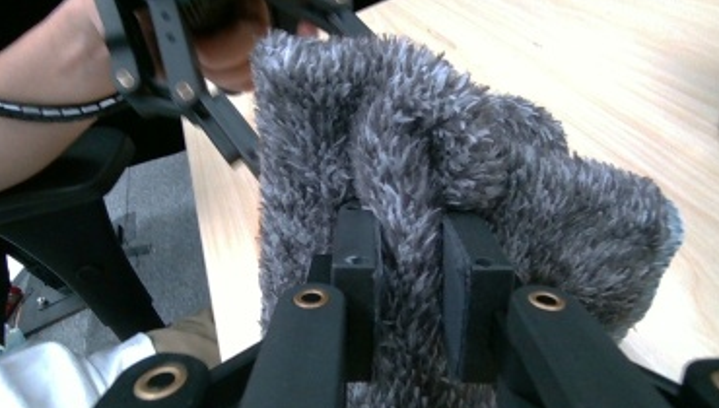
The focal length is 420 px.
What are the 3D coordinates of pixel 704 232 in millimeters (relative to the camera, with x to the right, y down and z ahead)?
(191, 16, 232)

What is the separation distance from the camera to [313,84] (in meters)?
0.082

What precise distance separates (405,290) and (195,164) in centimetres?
36.1

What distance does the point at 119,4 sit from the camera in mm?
164

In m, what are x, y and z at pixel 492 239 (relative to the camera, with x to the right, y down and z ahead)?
(0.025, 0.007, 0.079)

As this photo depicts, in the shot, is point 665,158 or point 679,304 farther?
point 665,158

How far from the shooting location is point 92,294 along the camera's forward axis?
48.2 centimetres

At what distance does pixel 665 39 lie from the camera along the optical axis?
1.158 ft

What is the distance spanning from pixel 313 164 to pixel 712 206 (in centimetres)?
26.2

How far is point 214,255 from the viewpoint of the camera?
31.8 cm

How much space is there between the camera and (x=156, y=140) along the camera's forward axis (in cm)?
131.3

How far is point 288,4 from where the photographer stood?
0.589 feet

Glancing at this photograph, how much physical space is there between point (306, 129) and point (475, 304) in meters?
0.047

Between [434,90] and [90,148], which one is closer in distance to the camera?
[434,90]

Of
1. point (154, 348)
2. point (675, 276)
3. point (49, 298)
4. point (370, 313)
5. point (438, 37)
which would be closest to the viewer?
point (370, 313)

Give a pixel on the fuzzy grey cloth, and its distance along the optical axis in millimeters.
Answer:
(455, 191), 87 millimeters

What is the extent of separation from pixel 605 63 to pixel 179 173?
5.100 ft

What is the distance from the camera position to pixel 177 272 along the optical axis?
49.90 inches
